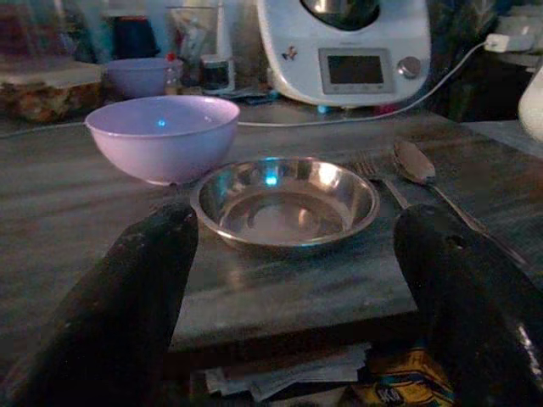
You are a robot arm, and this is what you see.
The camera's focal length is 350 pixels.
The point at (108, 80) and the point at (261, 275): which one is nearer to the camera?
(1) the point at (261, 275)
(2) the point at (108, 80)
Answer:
1
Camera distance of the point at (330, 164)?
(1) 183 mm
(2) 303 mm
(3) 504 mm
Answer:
2
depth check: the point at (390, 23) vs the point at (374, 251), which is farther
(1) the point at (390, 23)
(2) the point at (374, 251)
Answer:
1
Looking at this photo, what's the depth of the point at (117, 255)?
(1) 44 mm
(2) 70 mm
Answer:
2
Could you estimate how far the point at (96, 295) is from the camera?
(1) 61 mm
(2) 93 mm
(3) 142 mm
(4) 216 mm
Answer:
1
